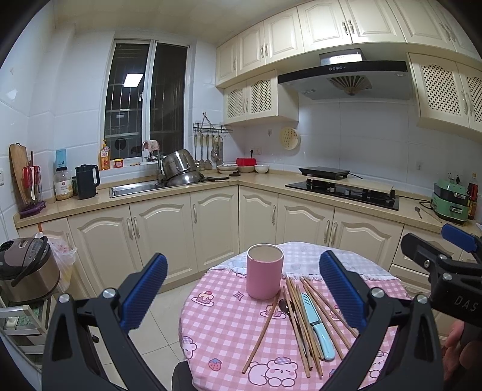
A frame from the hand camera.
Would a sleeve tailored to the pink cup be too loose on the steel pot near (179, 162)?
no

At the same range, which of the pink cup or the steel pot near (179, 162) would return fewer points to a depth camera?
the pink cup

